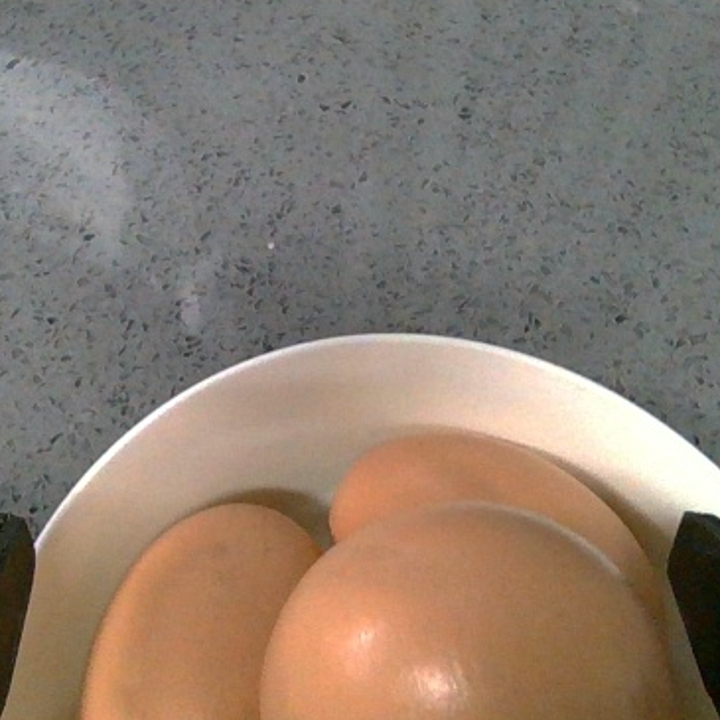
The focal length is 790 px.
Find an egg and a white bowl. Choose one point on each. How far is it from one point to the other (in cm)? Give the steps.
Egg: pixel (464, 671), depth ≈ 8.3 cm
White bowl: pixel (271, 431), depth ≈ 13.0 cm
Difference in the image plane ≈ 3.0 cm
Depth difference = 13.0 − 8.3 = 4.7 cm
Straight-line distance = √(difference in the image plane² + depth difference²) = √(3.0² + 4.7²) = 5.6 cm
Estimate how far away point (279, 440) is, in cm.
13.1
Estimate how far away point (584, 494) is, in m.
0.12
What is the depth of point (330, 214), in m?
0.21
